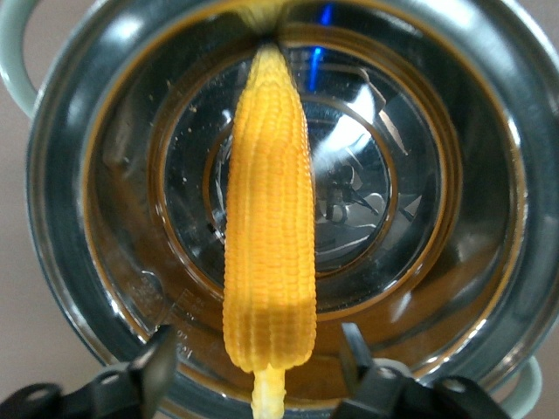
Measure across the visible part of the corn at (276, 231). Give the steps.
Physical size ≈ 4.9 cm
Edge pixels: (225, 231), (314, 231)
Apparent size = 314 - 225 = 89 px
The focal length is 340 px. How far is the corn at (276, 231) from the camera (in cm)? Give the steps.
Distance from the camera = focal length * physical size / apparent size = 340 * 4.9 / 89 = 18.7 cm
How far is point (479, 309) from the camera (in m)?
0.186
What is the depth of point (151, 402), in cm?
12.0
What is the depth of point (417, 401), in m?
0.102
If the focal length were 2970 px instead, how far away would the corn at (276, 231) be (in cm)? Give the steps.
Distance from the camera = focal length * physical size / apparent size = 2970 * 4.9 / 89 = 163.5 cm
